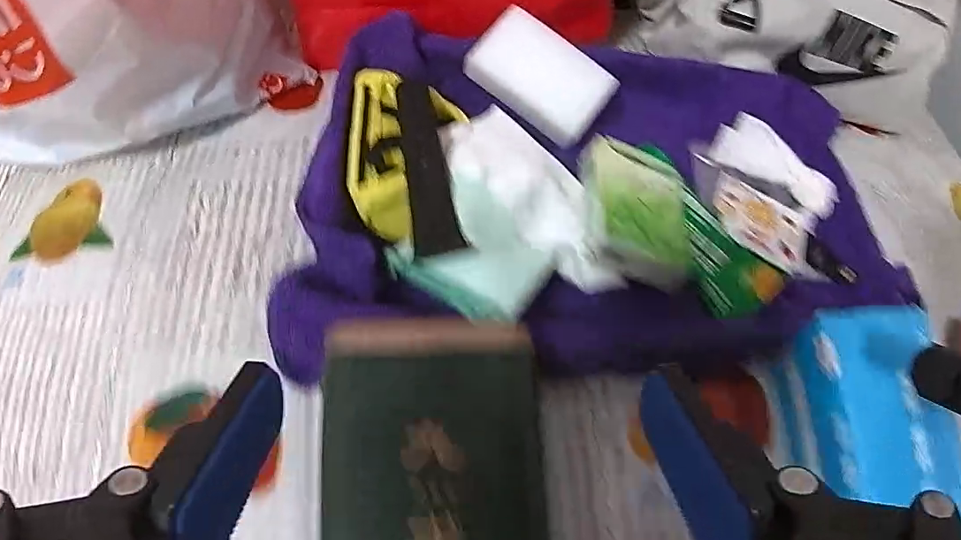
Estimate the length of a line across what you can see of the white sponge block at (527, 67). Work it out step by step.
Physical size ≈ 8.5 cm
Endpoints: (483, 34), (596, 118)
Size in the image = √((596 - 483)² + (118 - 34)²) = 141 px
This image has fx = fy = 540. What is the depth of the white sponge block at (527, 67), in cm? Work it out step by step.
Distance from the camera = focal length · physical size / size in the image = 540 · 8.5 / 141 = 32.6 cm
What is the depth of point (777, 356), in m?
0.251
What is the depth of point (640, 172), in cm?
27.2
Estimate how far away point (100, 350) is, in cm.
24.4
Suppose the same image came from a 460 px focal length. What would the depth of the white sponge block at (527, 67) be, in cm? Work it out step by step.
Distance from the camera = focal length · physical size / size in the image = 460 · 8.5 / 141 = 27.7 cm
